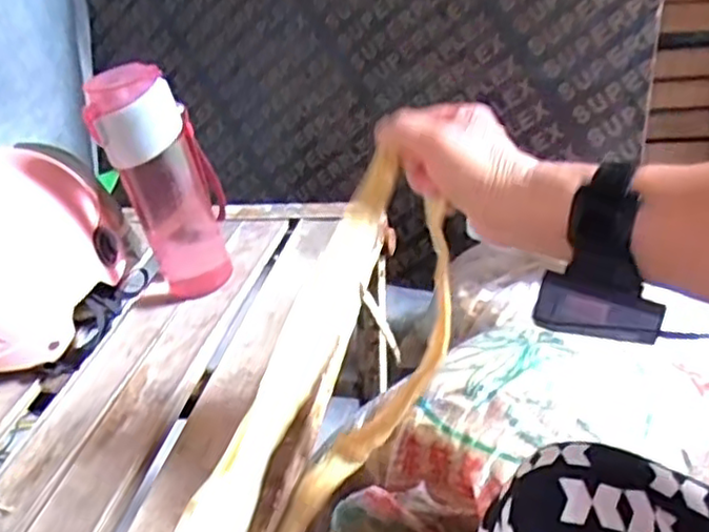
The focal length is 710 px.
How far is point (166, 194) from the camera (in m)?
0.633
